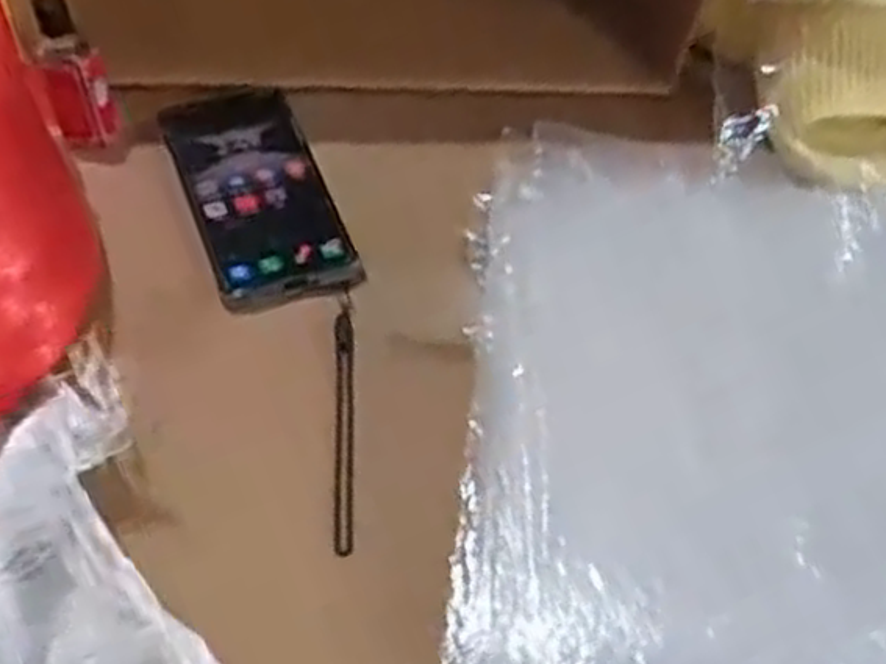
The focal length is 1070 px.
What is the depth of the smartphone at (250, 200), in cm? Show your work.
Edge pixels: (223, 92), (300, 299)
Physical size parallel to the image plane ≈ 12.3 cm
Apparent size = √((300 − 223)² + (299 − 92)²) = 221 px
Depth = focal length × physical size / apparent size = 1070 × 12.3 / 221 = 59.6 cm
